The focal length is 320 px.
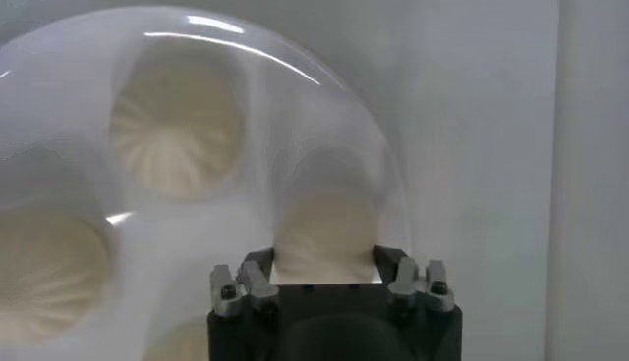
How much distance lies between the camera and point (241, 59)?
0.219 metres

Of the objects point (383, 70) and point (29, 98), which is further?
point (383, 70)

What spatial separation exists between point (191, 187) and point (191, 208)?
0.028m

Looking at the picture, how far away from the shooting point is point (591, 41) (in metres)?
0.297

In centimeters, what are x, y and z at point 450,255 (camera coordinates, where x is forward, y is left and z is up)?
(28.5, -11.9, -6.1)

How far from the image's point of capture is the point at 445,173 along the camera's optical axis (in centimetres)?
27.9

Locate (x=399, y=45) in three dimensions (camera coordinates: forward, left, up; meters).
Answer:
(0.262, -0.067, 0.114)

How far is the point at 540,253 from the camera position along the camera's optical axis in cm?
30.6

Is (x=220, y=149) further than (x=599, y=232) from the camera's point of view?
No

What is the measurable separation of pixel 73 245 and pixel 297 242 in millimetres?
142

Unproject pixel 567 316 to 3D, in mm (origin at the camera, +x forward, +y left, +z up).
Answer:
(318, -249, -129)

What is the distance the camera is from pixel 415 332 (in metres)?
0.138

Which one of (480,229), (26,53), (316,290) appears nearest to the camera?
(316,290)

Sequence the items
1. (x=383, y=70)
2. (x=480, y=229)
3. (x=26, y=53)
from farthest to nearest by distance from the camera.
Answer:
(x=480, y=229)
(x=383, y=70)
(x=26, y=53)

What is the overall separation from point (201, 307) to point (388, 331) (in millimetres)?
160

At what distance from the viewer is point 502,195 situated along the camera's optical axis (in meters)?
0.293

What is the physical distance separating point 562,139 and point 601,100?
5.6cm

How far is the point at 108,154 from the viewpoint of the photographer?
216 millimetres

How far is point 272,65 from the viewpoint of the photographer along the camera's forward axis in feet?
0.732

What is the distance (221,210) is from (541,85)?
30.0 cm

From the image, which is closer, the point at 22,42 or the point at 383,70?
the point at 22,42

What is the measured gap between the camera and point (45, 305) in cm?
18.5

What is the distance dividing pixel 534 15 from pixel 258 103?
258 millimetres
